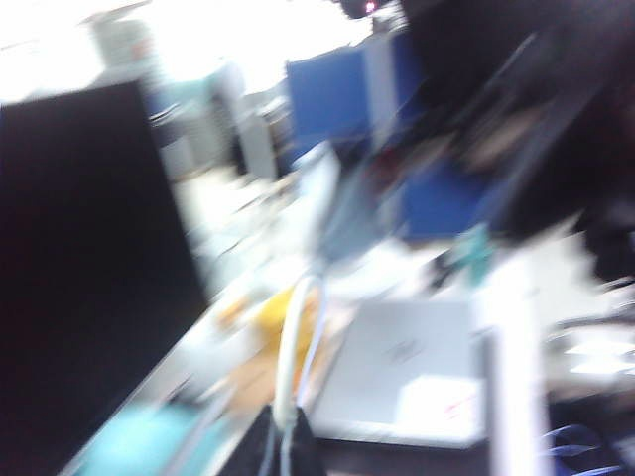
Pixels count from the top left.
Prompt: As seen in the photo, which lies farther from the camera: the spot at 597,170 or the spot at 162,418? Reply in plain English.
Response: As for the spot at 597,170 and the spot at 162,418, the farther away is the spot at 162,418.

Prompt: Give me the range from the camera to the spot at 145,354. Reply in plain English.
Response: The z-distance from the camera to the spot at 145,354 is 51.6 cm.

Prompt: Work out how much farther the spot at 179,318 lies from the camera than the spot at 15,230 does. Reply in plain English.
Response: How much farther the spot at 179,318 is than the spot at 15,230 from the camera: 19.6 cm.

